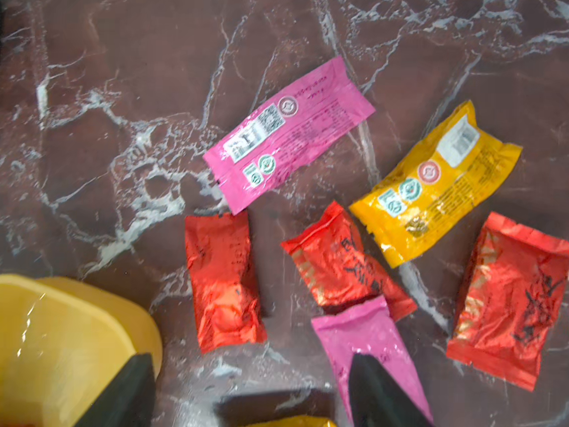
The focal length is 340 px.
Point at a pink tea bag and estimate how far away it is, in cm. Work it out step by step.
Pixel: (309, 115)
Edges: (217, 181), (354, 85)
Span in pixels = sqrt((354 - 217)^2 + (181 - 85)^2) = 167 px
Physical span ≈ 13.6 cm
Distance = focal length * physical span / span in pixels = 340 * 13.6 / 167 = 27.7 cm
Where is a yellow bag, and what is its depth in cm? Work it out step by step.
Pixel: (458, 164)
Edges: (375, 239), (491, 136)
Span in pixels = sqrt((491 - 375)^2 + (239 - 136)^2) = 155 px
Physical span ≈ 11.0 cm
Distance = focal length * physical span / span in pixels = 340 * 11.0 / 155 = 24.1 cm
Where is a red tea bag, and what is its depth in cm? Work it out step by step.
Pixel: (521, 262)
Edges: (486, 372), (533, 229)
Span in pixels = sqrt((533 - 486)^2 + (372 - 229)^2) = 151 px
Physical span ≈ 9.9 cm
Distance = focal length * physical span / span in pixels = 340 * 9.9 / 151 = 22.3 cm
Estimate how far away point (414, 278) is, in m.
0.267
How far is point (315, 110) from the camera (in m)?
0.267
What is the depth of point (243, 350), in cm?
28.3
